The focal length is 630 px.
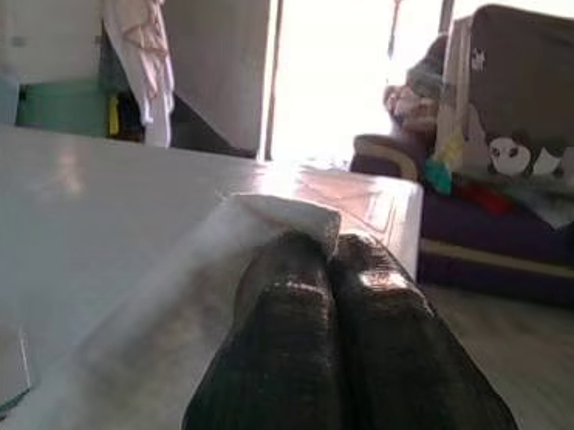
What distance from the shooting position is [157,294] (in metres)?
0.102

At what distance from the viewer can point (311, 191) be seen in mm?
719

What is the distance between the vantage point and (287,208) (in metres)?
0.100

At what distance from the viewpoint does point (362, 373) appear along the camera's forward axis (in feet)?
0.208

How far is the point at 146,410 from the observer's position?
0.093m

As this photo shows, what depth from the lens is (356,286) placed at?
78mm

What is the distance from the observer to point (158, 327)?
0.099 metres

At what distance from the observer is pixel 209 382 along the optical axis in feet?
0.205
